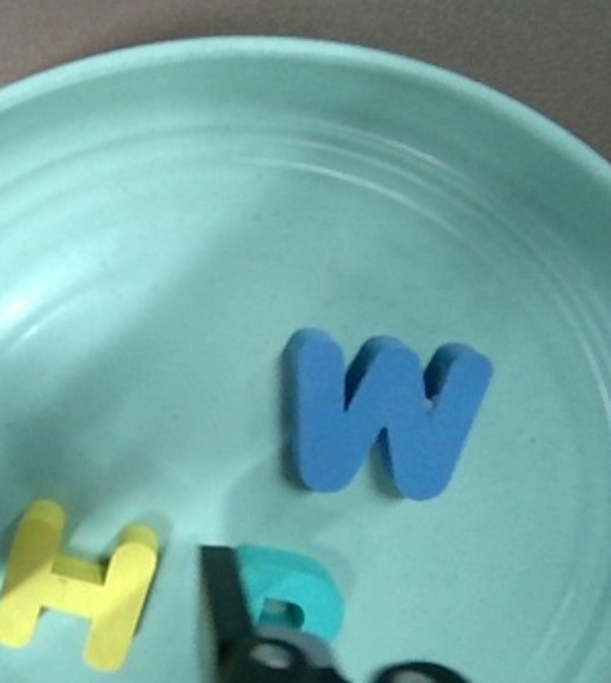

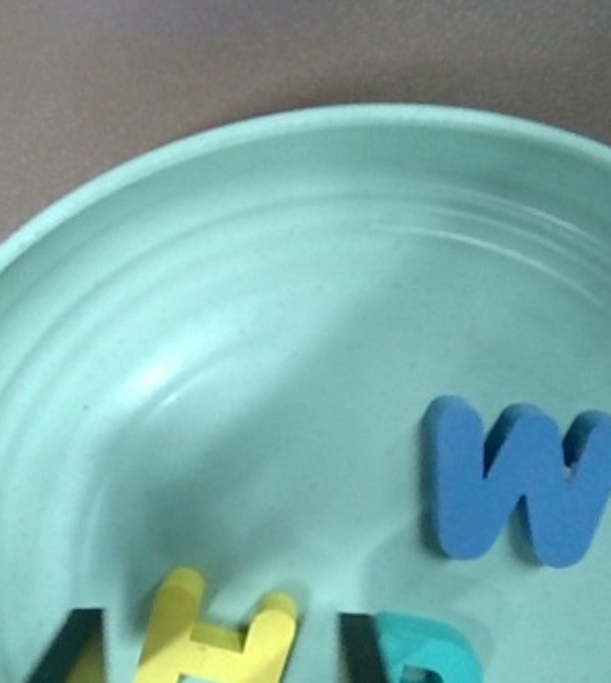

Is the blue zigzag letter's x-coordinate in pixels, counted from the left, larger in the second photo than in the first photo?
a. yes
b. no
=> a.
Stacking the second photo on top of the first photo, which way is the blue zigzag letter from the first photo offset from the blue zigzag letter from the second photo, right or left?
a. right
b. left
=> b.
